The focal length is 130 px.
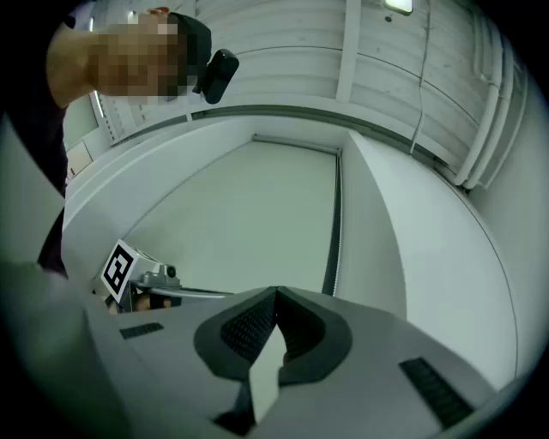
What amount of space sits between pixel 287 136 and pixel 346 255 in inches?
42.44

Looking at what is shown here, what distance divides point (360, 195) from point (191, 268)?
52.9cm

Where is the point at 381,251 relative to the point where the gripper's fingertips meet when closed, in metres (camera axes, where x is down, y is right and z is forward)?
(0.001, 0.176, 0.064)

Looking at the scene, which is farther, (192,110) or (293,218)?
(192,110)

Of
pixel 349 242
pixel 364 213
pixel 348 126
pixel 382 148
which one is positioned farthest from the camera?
pixel 348 126

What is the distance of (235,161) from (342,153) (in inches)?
30.39

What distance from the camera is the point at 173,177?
52.9cm

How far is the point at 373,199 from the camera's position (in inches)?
9.59

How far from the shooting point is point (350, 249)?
0.30 metres

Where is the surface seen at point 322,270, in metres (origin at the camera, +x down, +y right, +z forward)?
(0.150, 0.134, 0.343)

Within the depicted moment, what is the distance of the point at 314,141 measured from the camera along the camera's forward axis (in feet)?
3.20

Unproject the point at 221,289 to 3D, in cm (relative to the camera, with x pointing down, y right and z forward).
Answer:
(18.1, -13.7, 29.0)

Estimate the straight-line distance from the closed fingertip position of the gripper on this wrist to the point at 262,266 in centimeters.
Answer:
24.9

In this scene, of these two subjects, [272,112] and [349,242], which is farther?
[272,112]

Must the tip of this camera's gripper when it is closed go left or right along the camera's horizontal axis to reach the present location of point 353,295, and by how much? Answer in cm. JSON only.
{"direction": "right", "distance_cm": 15.7}

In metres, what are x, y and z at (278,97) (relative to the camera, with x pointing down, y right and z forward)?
(-1.077, 0.022, 0.904)

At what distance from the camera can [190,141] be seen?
0.55 meters

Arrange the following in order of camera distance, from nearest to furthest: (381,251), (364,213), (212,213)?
(381,251), (364,213), (212,213)

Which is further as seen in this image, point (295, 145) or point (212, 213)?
point (295, 145)

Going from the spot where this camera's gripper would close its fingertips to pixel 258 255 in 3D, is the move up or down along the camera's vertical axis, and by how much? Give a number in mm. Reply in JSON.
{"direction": "down", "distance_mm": 53}

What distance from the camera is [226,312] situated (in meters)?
0.06

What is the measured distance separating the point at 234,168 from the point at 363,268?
73.5 cm

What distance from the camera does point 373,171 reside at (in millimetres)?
280

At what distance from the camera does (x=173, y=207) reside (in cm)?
46.6

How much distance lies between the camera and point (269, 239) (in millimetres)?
398

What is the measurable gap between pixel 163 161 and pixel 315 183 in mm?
732

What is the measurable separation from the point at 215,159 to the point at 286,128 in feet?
2.17
